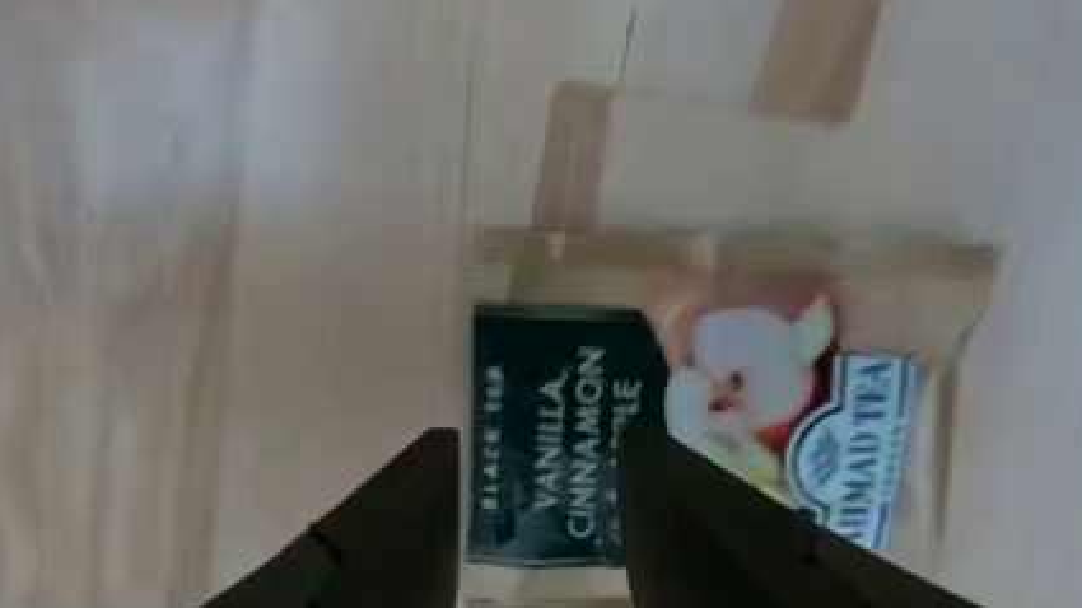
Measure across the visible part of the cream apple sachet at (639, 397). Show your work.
Real span ≈ 7.4 cm
Endpoints: (473, 395), (944, 401)
Span in pixels = √((944 − 473)² + (401 − 395)²) = 471 px
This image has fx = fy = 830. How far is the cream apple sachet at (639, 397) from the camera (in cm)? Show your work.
Depth = focal length × real span / span in pixels = 830 × 7.4 / 471 = 13.0 cm
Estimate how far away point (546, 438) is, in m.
0.128
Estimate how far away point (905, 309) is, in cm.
12.4
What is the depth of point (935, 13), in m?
0.114
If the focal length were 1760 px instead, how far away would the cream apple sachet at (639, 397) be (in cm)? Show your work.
Depth = focal length × real span / span in pixels = 1760 × 7.4 / 471 = 27.7 cm
